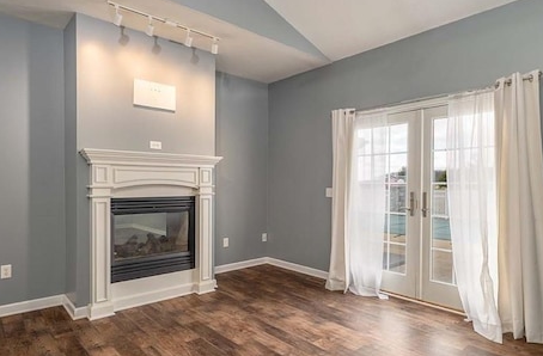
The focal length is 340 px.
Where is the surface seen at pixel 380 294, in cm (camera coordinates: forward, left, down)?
(382, -123, 131)

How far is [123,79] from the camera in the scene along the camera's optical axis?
3.42 meters

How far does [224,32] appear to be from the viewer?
11.7ft

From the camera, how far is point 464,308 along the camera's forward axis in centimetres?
309

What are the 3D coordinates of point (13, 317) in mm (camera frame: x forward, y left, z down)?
(3095, 2379, 1288)

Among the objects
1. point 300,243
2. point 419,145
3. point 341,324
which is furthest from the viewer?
point 300,243

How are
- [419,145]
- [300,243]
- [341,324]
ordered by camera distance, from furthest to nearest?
[300,243] → [419,145] → [341,324]

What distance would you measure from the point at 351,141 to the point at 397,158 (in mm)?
580

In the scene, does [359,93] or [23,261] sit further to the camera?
[359,93]

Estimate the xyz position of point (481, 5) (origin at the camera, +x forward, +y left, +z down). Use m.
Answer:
(3.13, -1.87, -1.53)

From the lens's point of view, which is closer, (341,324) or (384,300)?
(341,324)

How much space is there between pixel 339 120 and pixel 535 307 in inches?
102

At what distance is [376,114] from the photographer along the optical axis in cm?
393

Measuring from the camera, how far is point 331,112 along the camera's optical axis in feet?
14.3

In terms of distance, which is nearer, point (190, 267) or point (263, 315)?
point (263, 315)

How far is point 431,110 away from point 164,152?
111 inches

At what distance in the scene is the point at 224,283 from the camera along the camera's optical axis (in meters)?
4.22

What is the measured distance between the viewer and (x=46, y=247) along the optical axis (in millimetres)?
3359

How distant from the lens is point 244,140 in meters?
5.05

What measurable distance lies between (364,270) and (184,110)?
2717mm

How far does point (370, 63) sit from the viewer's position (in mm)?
4059

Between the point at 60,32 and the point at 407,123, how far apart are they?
3.71 metres

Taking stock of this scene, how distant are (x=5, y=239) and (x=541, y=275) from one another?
184 inches
